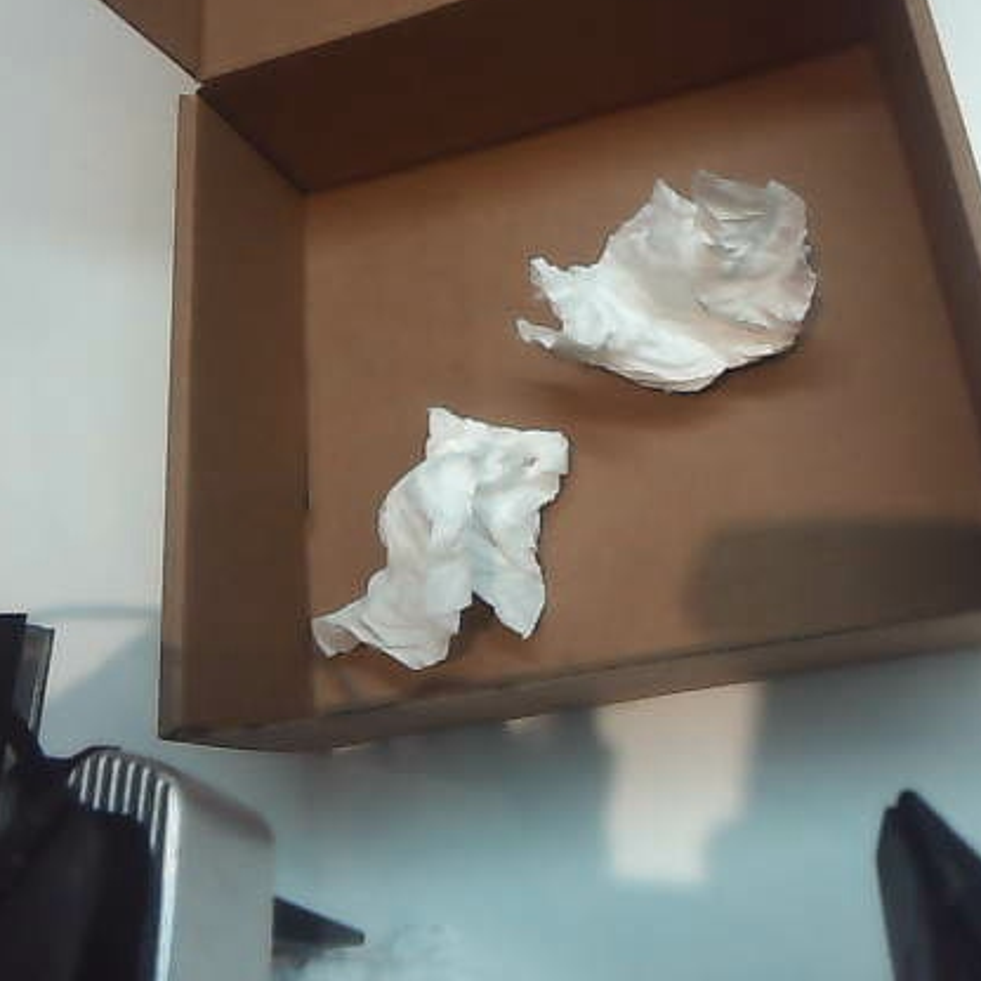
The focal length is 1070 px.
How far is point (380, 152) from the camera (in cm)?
34.6
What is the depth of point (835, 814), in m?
0.259
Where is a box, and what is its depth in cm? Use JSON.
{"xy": [453, 55], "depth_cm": 30.7}
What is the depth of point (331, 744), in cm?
28.9
